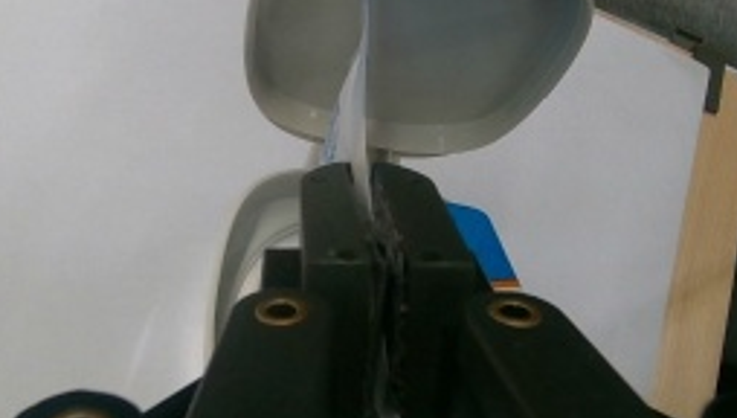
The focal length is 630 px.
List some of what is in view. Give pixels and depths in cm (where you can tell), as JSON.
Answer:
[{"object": "pale grey bowl", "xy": [416, 21], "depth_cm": 14.8}, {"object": "pouch", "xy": [352, 126]}]

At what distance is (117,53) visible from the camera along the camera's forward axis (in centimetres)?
29.8

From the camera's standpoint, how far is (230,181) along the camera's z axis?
0.933 feet

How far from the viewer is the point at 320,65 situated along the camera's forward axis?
0.162 m

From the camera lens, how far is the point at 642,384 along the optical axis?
296 millimetres

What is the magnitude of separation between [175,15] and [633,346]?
275 millimetres

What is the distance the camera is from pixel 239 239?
17.4 cm

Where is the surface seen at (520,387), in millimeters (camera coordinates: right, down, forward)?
(16, 19, 66)

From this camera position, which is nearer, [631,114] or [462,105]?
[462,105]

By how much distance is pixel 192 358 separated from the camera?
249 millimetres

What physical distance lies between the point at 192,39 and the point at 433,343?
10.46 inches

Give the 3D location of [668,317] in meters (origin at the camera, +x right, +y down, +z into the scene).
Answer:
(0.145, 0.053, 0.315)

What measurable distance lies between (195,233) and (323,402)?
0.219m

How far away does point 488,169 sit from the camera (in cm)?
32.0

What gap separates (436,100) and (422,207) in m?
0.077

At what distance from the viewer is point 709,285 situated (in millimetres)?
332

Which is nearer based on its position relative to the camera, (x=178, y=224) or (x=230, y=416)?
(x=230, y=416)

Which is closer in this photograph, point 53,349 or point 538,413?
point 538,413
